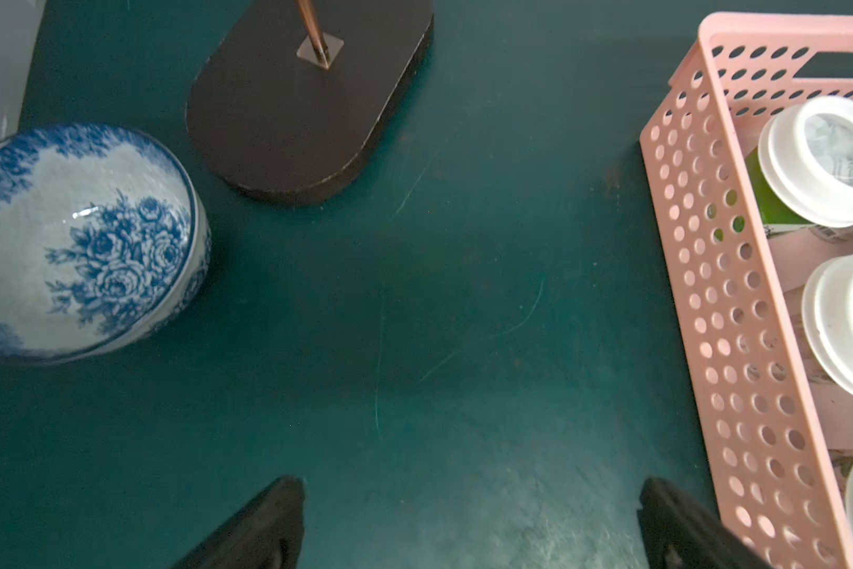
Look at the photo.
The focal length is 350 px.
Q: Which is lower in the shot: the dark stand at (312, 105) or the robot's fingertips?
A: the robot's fingertips
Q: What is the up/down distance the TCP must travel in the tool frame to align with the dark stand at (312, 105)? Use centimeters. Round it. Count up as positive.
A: 9
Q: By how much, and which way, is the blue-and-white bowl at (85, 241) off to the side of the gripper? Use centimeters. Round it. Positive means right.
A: -23
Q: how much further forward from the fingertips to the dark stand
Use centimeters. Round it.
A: 20
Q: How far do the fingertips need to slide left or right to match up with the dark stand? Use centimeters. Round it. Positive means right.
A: -11
